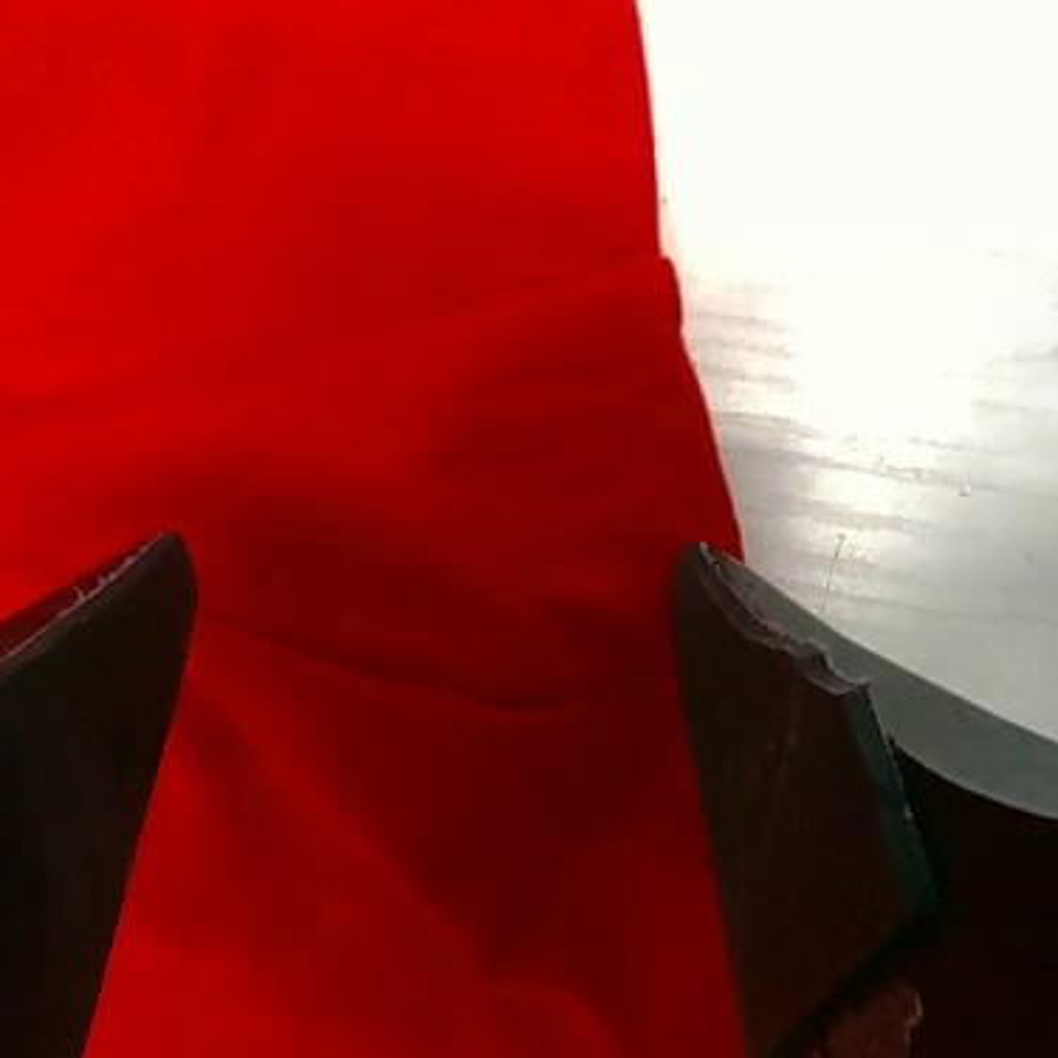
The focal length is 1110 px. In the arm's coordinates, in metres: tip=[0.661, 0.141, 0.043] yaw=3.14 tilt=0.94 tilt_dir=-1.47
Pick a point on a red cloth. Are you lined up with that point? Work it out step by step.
Red cloth: at (108, 153)
Going straight down, the gripper lands at: (445, 562)
Offset right in the image ≈ -0.053 m
Offset up in the image ≈ 0.062 m
Image right, in the arm's axes = (cos(yaw), sin(yaw)) = (cos(3.14), sin(3.14)) = (-1.000, 0.002)
Image up, in the arm's axes = (-sin(yaw), cos(yaw)) = (-0.002, -1.000)
Move = offset right × image right + offset up × image up = -0.053 × (-1.000, 0.002) + 0.062 × (-0.002, -1.000) = (0.053, -0.062) m
Target = tip + move = (0.661, 0.141) + (0.053, -0.062) = (0.714, 0.079) m
Length of the move = √(0.053² + (-0.062)²) = 0.082 m
Lined up (within 0.02 m)? 0.082 ≥ 0.02, so no
